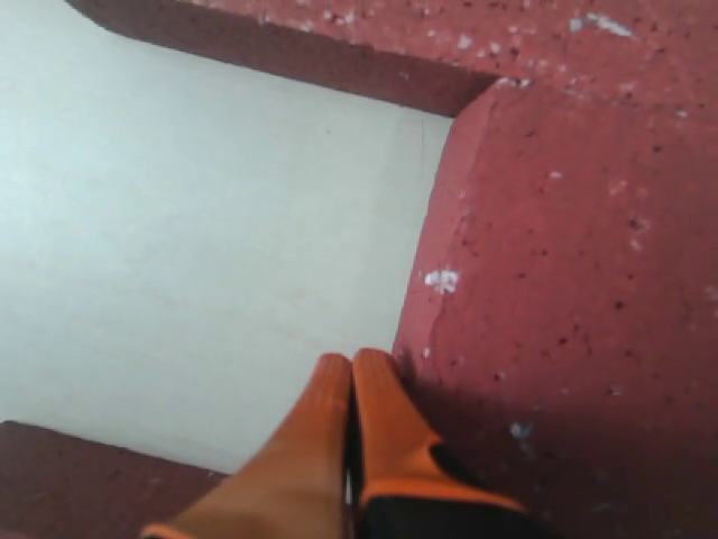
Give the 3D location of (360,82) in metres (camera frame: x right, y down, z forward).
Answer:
(0.001, -0.044, 0.151)

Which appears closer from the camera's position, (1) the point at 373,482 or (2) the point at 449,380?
(1) the point at 373,482

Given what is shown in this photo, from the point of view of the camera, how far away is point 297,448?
0.08 metres

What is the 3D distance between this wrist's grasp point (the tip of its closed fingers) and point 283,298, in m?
0.06

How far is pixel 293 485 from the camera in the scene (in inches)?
2.72

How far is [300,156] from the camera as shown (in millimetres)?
171

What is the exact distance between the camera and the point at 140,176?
17.3 centimetres

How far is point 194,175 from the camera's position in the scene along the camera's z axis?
0.564 feet

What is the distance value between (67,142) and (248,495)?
14.5 cm

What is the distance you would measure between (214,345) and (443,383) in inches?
3.43

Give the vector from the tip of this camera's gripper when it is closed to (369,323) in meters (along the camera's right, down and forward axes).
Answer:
(0.004, -0.007, 0.052)

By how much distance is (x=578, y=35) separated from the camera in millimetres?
113

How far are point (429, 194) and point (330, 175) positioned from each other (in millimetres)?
31

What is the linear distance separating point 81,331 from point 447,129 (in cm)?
13.0

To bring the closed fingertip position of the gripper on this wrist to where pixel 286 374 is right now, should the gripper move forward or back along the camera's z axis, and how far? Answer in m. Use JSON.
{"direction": "forward", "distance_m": 0.053}

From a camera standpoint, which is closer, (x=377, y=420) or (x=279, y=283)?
(x=377, y=420)

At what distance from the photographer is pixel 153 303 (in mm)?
174

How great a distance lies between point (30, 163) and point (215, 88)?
0.06m

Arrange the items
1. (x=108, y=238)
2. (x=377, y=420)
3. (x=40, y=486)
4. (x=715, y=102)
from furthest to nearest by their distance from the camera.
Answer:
(x=108, y=238), (x=40, y=486), (x=715, y=102), (x=377, y=420)

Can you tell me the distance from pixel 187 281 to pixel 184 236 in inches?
0.55

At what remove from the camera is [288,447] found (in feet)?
0.26

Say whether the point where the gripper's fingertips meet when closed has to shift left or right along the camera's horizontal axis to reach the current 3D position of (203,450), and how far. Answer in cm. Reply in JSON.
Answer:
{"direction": "left", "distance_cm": 4.8}

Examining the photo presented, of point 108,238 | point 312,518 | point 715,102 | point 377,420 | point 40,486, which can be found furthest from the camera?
point 108,238

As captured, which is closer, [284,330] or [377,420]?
[377,420]

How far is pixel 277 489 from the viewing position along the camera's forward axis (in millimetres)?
68

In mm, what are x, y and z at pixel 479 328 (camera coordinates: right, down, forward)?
(25, 17, 112)

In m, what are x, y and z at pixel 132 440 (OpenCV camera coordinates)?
(-0.070, 0.061, 0.175)
